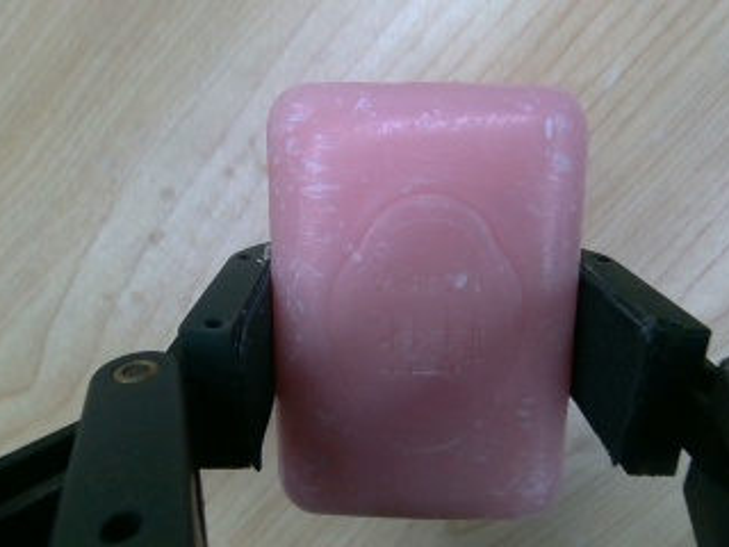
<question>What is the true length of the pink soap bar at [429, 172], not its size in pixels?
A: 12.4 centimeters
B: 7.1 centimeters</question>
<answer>B: 7.1 centimeters</answer>
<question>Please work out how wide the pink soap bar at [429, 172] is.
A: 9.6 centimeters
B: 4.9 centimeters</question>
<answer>B: 4.9 centimeters</answer>
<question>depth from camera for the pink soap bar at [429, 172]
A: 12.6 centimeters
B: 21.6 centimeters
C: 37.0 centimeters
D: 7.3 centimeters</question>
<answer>D: 7.3 centimeters</answer>
